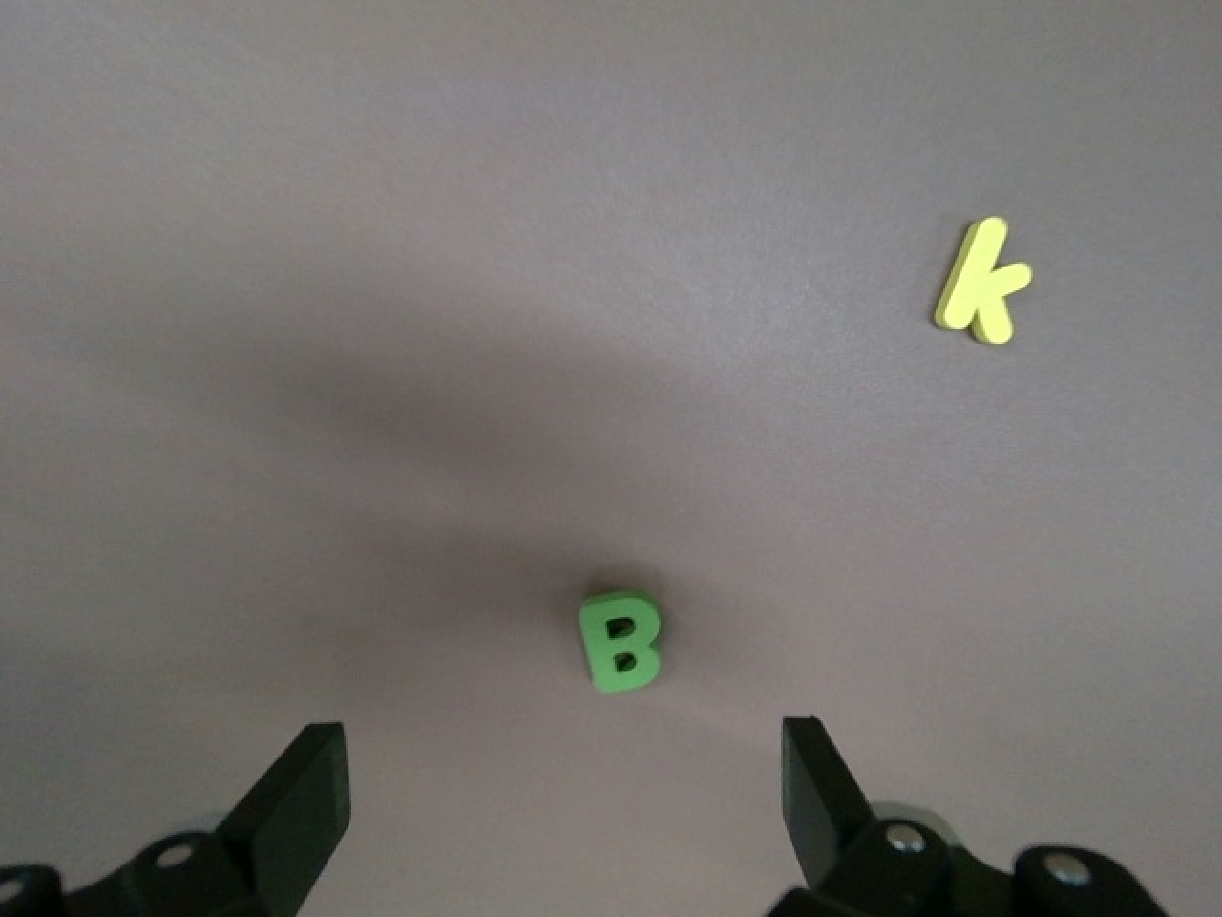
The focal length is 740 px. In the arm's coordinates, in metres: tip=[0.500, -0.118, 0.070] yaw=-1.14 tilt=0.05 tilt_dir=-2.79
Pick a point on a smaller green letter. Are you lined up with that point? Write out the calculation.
Smaller green letter: at (621, 621)
Spot straight below the gripper: (579, 611)
Gap right in the picture ≈ 0.013 m
Gap up in the picture ≈ -0.006 m
Picture right, in the arm's axes = (cos(yaw), sin(yaw)) = (cos(-1.14), sin(-1.14)) = (0.418, -0.909)
Picture up, in the arm's axes = (-sin(yaw), cos(yaw)) = (0.909, 0.418)
Move = gap right * picture right + gap up * picture up = 0.013 * (0.418, -0.909) + (-0.006) * (0.909, 0.418) = (0.000, -0.014) m
New position = tip + move = (0.500, -0.118) + (0.000, -0.014) = (0.500, -0.132) m
Distance to move = sqrt(0.000^2 + (-0.014)^2) = 0.014 m
Lined up (within 0.02 m)? 0.014 < 0.02, so yes
